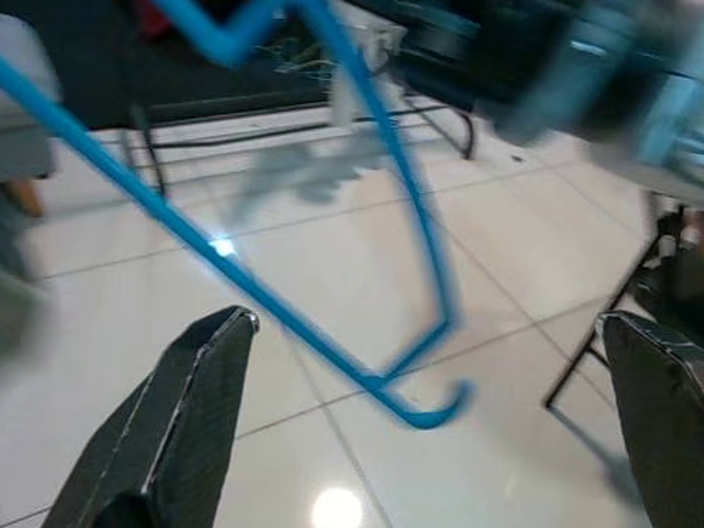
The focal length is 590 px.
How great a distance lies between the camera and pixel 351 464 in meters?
1.039

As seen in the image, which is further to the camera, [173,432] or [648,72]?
[648,72]

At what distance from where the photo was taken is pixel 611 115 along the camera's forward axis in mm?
139

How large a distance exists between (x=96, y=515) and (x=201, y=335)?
33 millimetres

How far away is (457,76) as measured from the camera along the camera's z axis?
129mm

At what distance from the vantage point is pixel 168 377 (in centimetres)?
8.5

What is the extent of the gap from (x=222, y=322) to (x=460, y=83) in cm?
7.6

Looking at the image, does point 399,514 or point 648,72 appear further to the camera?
point 399,514

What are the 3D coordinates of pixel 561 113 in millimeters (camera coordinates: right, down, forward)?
(49, -35, 132)

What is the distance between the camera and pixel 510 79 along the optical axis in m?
0.127

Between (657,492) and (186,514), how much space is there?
0.067 metres

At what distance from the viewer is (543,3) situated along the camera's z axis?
0.385ft

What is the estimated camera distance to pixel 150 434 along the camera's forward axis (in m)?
0.076

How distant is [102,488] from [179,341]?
0.028m

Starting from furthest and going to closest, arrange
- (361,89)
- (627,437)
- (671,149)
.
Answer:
(361,89) → (671,149) → (627,437)

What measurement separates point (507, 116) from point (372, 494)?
965mm

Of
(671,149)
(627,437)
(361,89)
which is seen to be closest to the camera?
(627,437)

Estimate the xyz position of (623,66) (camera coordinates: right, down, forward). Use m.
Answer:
(0.063, -0.046, 0.129)

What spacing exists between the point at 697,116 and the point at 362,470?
0.984 m

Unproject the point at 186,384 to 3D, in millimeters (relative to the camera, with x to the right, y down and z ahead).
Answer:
(-23, 17, 83)

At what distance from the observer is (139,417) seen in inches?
3.08

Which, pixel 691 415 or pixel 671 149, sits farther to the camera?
pixel 671 149

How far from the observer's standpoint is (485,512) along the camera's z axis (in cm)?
98.3
